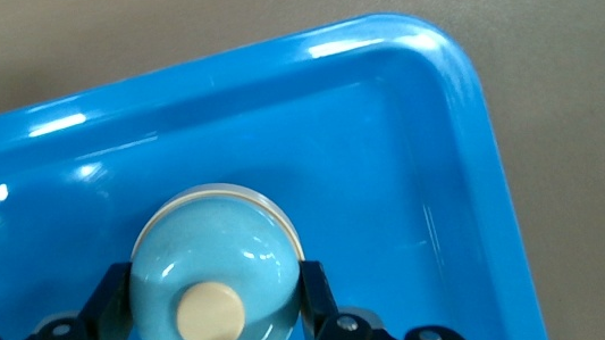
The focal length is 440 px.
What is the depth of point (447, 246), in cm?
18.6
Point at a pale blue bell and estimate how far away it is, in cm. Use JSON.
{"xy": [210, 298], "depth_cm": 12.3}
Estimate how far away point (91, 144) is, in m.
0.194
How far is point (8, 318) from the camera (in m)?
0.205
